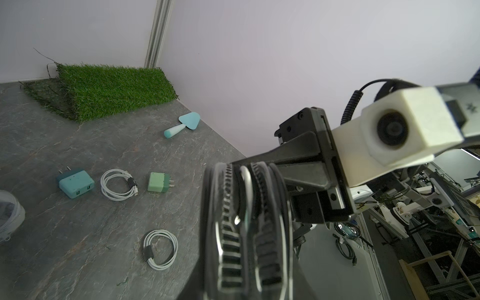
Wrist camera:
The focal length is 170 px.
narrower than 3 cm, the green adapter at (158, 182)? (Y/N)
N.

What is the depth value of the teal adapter at (75, 182)? Measure in centimeters. Reply in plain English.
The teal adapter at (75, 182) sits about 32.8 cm away.

